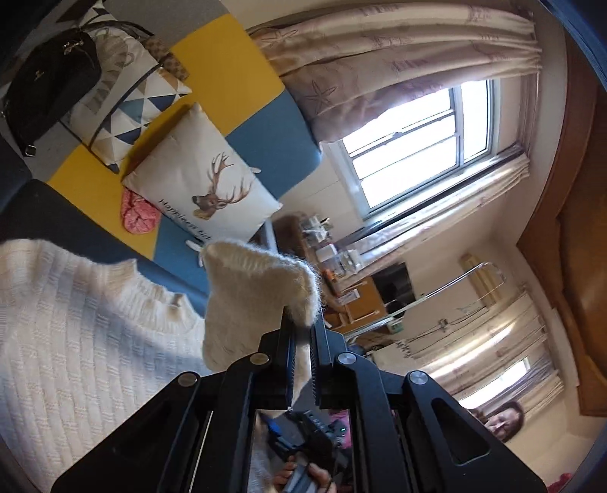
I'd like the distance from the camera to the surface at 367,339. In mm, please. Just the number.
2663
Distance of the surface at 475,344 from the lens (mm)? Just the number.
2142
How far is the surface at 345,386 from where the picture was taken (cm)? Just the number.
7.2
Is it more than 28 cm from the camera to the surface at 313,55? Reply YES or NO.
YES
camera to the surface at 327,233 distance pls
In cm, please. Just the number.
151.8
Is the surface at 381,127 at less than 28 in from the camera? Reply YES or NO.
NO
